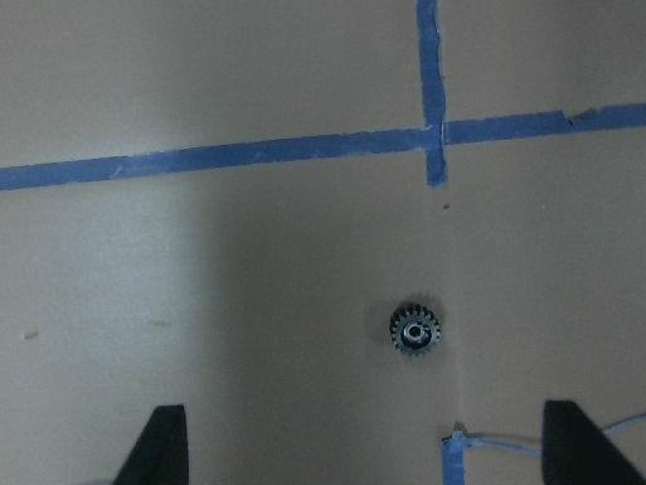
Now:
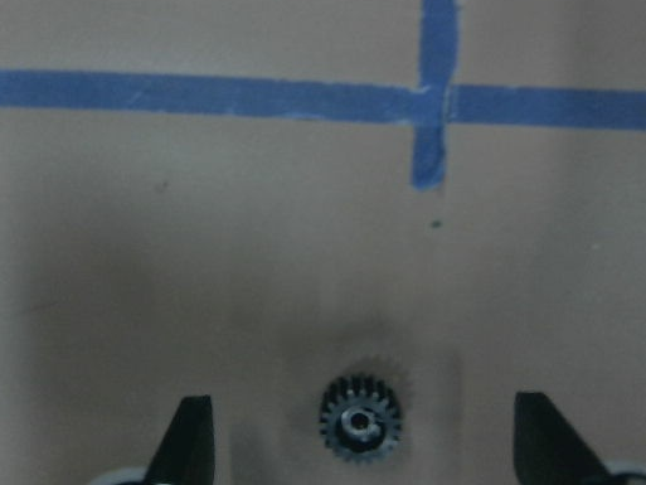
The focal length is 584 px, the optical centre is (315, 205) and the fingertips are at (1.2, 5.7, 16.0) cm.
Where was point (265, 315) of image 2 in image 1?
[349, 274]
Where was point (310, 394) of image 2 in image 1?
[382, 318]
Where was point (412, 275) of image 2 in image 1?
[435, 239]
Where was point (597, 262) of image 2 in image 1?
[545, 216]
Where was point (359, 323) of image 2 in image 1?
[407, 272]
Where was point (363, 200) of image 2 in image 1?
[400, 198]
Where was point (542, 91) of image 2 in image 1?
[499, 119]
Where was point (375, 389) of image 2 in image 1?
[422, 310]
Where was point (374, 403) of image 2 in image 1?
[422, 318]
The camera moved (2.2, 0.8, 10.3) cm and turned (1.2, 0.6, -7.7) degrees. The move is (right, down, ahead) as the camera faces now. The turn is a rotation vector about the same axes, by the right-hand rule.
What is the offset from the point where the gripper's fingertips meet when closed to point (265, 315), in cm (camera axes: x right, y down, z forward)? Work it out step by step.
Match in image 1: (349, 274)
Lens distortion: small
Corrected for the turn = (349, 274) rotated by (-1.2, -0.6, 7.7) degrees = (333, 290)
Disparity in x = 333 - 265 = 68 px
Pixels from centre = 333 - 315 = 18 px
Depth = (focal length * move right - pixels from centre * move ahead) / disparity = (584 * 2.2 - 18 * 10.3) / 68 = (1284.8 - 185.4) / 68 = 1099.4 / 68 = 16.2 cm
Right of the camera = (x - centre x) * depth / focal length = (265 - 315) * 16.2 / 584 = -1.4 cm
Down from the camera = (y - centre y) * depth / focal length = (315 - 205) * 16.2 / 584 = 3.1 cm
From the fingertips = (right, down, depth) - fingertips = (-1.4, 3.1, 16.2) - (1.2, 5.7, 16.0) = (-2.6, -2.6, 0.2) cm
Between the fingers? no
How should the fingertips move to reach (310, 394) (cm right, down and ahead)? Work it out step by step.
Match in image 1: (382, 318)
Lens distortion: small
Corrected for the turn = (382, 318) rotated by (-1.2, -0.6, 7.7) degrees = (360, 338)
Disparity in y = 338 - 394 = -56 px
Pixels from centre = 338 - 205 = 133 px
Depth = (focal length * move down - pixels from centre * move ahead) / disparity = (584 * 0.8 - 133 * 10.3) / (-56) = (467.2 - 1369.9) / (-56) = -902.7 / (-56) = 16.1 cm
Right of the camera = (x - centre x) * depth / focal length = (310 - 315) * 16.1 / 584 = -0.1 cm
Down from the camera = (y - centre y) * depth / focal length = (394 - 205) * 16.1 / 584 = 5.2 cm
From the fingertips = (right, down, depth) - fingertips = (-0.1, 5.2, 16.1) - (1.2, 5.7, 16.0) = (-1.3, -0.5, 0.1) cm
Between the fingers? yes
